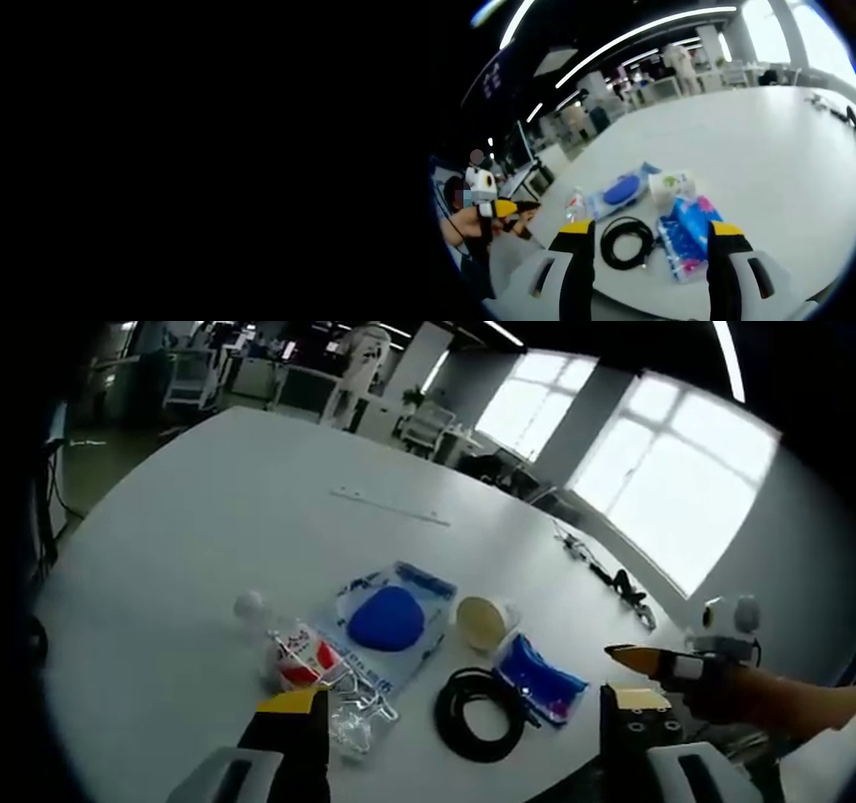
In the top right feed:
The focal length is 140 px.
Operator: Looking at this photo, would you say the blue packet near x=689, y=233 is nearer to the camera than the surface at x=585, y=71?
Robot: yes
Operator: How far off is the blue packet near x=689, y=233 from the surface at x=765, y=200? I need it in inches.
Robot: ~6 in
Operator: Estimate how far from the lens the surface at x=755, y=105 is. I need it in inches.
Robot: About 20 in from the camera.
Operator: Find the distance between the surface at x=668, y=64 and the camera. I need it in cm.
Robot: Maybe 217 cm.
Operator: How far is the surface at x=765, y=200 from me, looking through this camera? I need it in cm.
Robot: 19 cm or so.
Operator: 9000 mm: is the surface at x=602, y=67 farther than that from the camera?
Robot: no
